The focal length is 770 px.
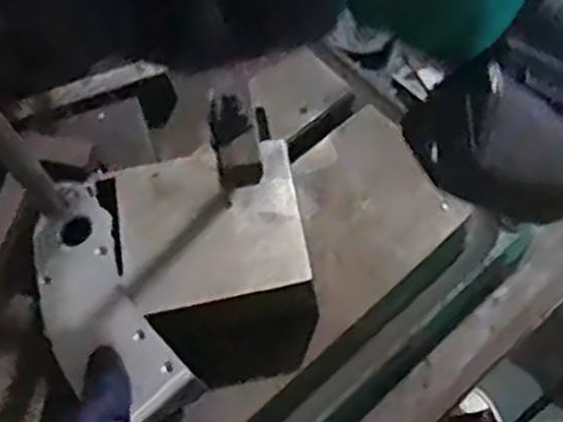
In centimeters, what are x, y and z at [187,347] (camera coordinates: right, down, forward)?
(-7.1, 10.4, 59.9)

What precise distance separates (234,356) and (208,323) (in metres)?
0.032

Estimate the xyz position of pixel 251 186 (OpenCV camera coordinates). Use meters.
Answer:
(-0.021, -0.018, 0.564)

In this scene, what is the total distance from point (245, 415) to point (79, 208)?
19.1 centimetres

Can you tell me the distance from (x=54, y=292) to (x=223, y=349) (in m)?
0.135

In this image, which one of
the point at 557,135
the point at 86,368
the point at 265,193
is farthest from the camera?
the point at 265,193

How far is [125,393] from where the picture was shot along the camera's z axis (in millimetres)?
489

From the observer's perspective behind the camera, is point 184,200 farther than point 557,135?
Yes

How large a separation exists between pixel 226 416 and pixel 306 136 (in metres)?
0.245

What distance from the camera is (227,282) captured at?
53.5 cm

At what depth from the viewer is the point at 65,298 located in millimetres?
532

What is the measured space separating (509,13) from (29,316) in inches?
16.23

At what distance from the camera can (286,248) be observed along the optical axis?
543 millimetres

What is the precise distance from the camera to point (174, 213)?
1.838 feet

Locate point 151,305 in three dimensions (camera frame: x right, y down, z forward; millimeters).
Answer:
(-87, 63, 529)

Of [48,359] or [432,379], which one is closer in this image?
[48,359]

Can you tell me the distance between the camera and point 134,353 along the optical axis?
1.661ft

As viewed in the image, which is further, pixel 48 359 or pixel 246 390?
pixel 246 390

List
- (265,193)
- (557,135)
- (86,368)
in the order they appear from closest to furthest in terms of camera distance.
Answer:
(557,135) < (86,368) < (265,193)

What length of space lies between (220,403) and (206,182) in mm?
161

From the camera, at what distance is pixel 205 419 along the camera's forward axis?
56.3 cm

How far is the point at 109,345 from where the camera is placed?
20.08 inches

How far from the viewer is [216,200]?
1.847 feet
